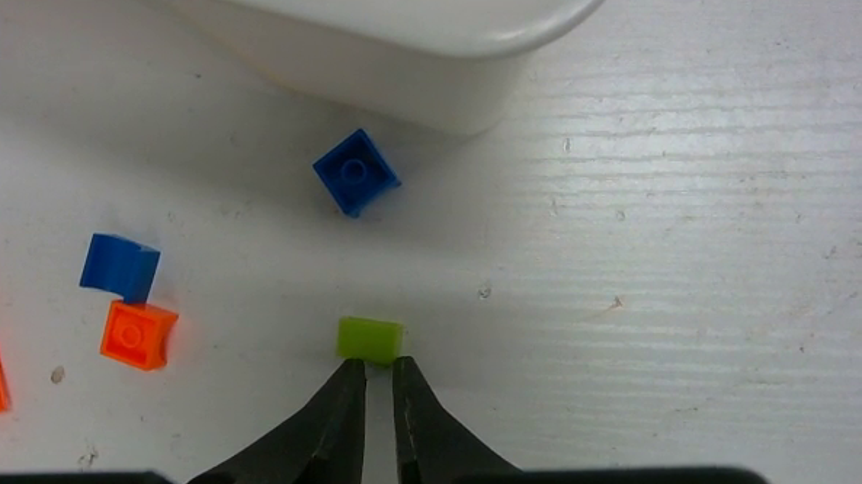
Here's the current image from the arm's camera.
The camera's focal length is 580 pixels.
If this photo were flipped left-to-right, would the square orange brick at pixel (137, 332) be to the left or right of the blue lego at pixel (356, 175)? right
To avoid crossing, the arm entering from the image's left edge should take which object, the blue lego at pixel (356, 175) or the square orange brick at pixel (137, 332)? the square orange brick
